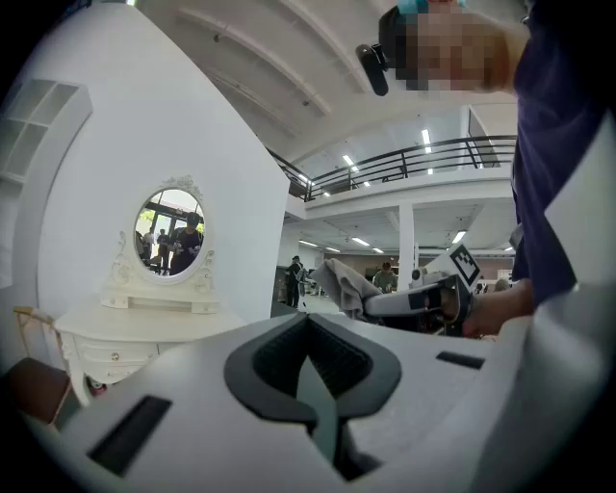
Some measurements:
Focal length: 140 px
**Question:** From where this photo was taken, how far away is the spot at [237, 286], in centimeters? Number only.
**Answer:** 101.4

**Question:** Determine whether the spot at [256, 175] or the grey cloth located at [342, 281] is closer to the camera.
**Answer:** grey cloth located at [342, 281]

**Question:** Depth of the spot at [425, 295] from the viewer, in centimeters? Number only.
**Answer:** 13.2

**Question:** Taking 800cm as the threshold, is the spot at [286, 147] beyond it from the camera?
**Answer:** No.

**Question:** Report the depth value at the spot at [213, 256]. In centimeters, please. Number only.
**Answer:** 88.3

